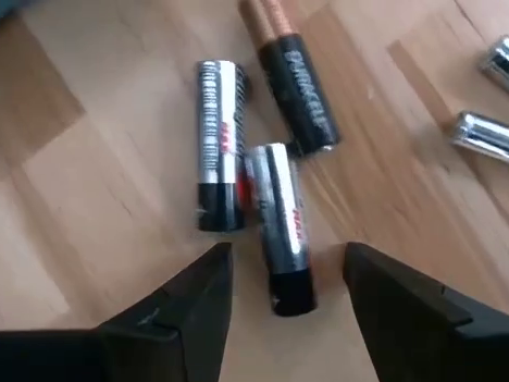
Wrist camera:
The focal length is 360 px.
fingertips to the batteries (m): 0.016
